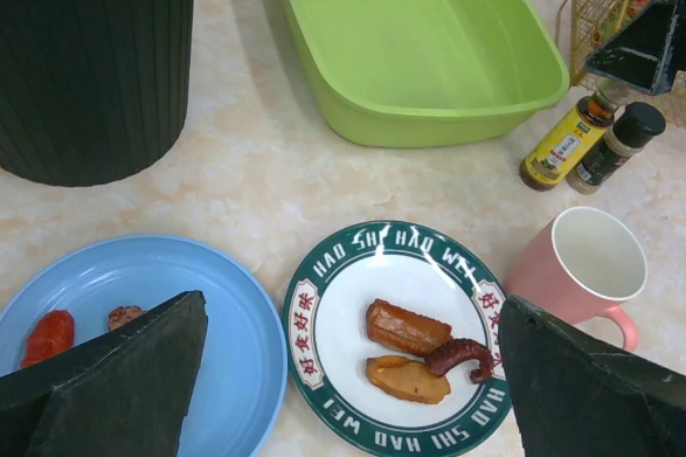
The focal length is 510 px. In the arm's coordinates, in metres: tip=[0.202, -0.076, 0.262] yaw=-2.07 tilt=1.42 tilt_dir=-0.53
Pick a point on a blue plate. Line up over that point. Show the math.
Blue plate: pixel (130, 270)
Spot straight below the gripper: (271, 447)
Gap right in the image ≈ -0.119 m
Gap up in the image ≈ 0.121 m
Image right, in the arm's axes = (cos(yaw), sin(yaw)) = (cos(-2.07), sin(-2.07)) = (-0.479, -0.878)
Image up, in the arm's axes = (-sin(yaw), cos(yaw)) = (0.878, -0.479)
Move = gap right × image right + gap up × image up = -0.119 × (-0.479, -0.878) + 0.121 × (0.878, -0.479) = (0.163, 0.047) m
Target = tip + move = (0.202, -0.076) + (0.163, 0.047) = (0.365, -0.029) m
Distance to move = √(0.163² + 0.047²) = 0.170 m
Lined up before moving (within 0.02 m)? 0.170 ≥ 0.02, so no
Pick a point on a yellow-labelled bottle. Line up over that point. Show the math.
Yellow-labelled bottle: pixel (551, 160)
Spot straight below the gripper: (271, 447)
Gap right in the image ≈ 0.254 m
Gap up in the image ≈ 0.273 m
Image right, in the arm's axes = (cos(yaw), sin(yaw)) = (cos(-2.07), sin(-2.07)) = (-0.479, -0.878)
Image up, in the arm's axes = (-sin(yaw), cos(yaw)) = (0.878, -0.479)
Move = gap right × image right + gap up × image up = 0.254 × (-0.479, -0.878) + 0.273 × (0.878, -0.479) = (0.118, -0.354) m
Target = tip + move = (0.202, -0.076) + (0.118, -0.354) = (0.320, -0.430) m
Distance to move = √(0.118² + (-0.354)²) = 0.373 m
Lined up before moving (within 0.02 m)? 0.373 ≥ 0.02, so no
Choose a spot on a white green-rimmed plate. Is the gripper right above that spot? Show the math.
White green-rimmed plate: pixel (388, 260)
Spot straight below the gripper: (271, 447)
Gap right in the image ≈ 0.089 m
Gap up in the image ≈ 0.158 m
Image right, in the arm's axes = (cos(yaw), sin(yaw)) = (cos(-2.07), sin(-2.07)) = (-0.479, -0.878)
Image up, in the arm's axes = (-sin(yaw), cos(yaw)) = (0.878, -0.479)
Move = gap right × image right + gap up × image up = 0.089 × (-0.479, -0.878) + 0.158 × (0.878, -0.479) = (0.096, -0.154) m
Target = tip + move = (0.202, -0.076) + (0.096, -0.154) = (0.298, -0.230) m
Distance to move = √(0.096² + (-0.154)²) = 0.181 m
Lined up (within 0.02 m)? 0.181 ≥ 0.02, so no
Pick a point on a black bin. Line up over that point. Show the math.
Black bin: pixel (44, 43)
Spot straight below the gripper: (271, 447)
Gap right in the image ≈ -0.160 m
Gap up in the image ≈ 0.186 m
Image right, in the arm's axes = (cos(yaw), sin(yaw)) = (cos(-2.07), sin(-2.07)) = (-0.479, -0.878)
Image up, in the arm's axes = (-sin(yaw), cos(yaw)) = (0.878, -0.479)
Move = gap right × image right + gap up × image up = -0.160 × (-0.479, -0.878) + 0.186 × (0.878, -0.479) = (0.240, 0.051) m
Target = tip + move = (0.202, -0.076) + (0.240, 0.051) = (0.442, -0.025) m
Distance to move = √(0.240² + 0.051²) = 0.245 m
Lined up before moving (within 0.02 m)? 0.245 ≥ 0.02, so no
